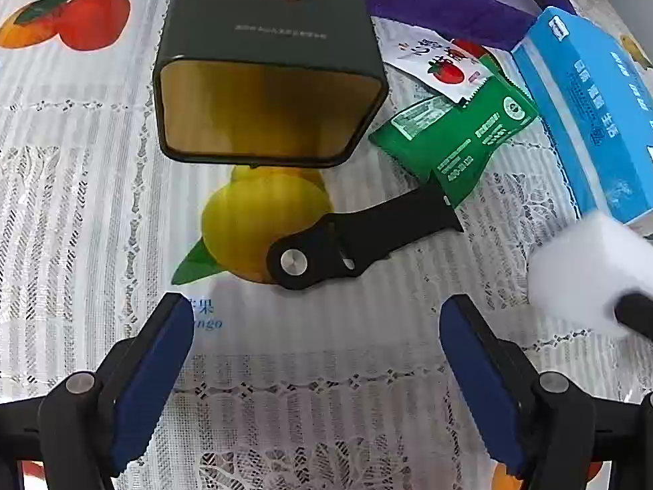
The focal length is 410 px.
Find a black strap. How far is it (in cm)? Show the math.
Location: (364, 237)
Edges: (348, 211), (372, 265)
Apparent size = √((372 − 348)² + (265 − 211)²) = 59 px
Actual size ≈ 2.4 cm
Depth = focal length × actual size / apparent size = 410 × 2.4 / 59 = 16.7 cm
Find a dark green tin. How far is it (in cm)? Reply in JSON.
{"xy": [267, 50], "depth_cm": 12.4}
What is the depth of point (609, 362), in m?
0.18
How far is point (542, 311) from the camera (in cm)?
17.9
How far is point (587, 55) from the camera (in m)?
0.21
